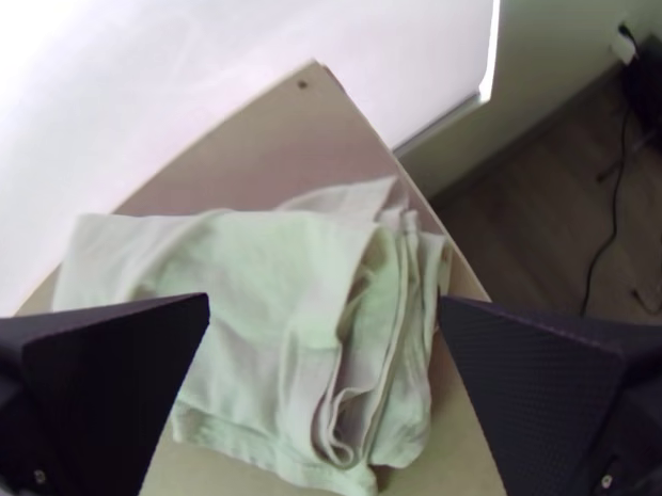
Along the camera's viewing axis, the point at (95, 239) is 25.4 centimetres out.
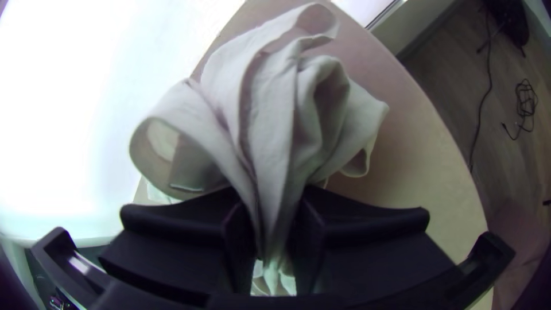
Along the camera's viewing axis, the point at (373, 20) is 42.8 centimetres out.
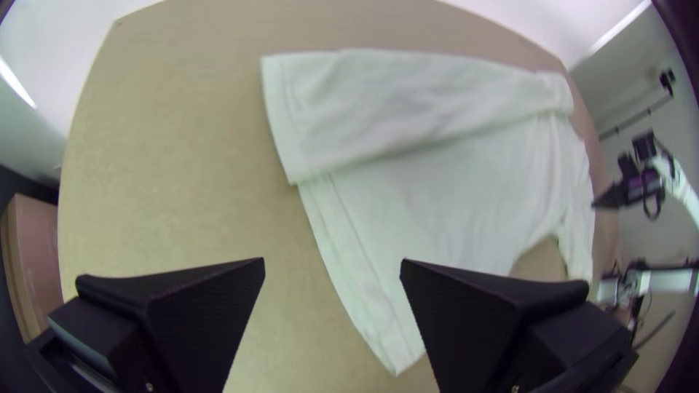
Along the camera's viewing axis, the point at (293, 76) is 24.9 centimetres out.
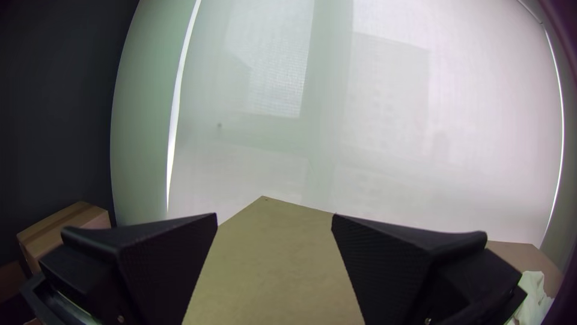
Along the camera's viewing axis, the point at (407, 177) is 49.8 centimetres out.
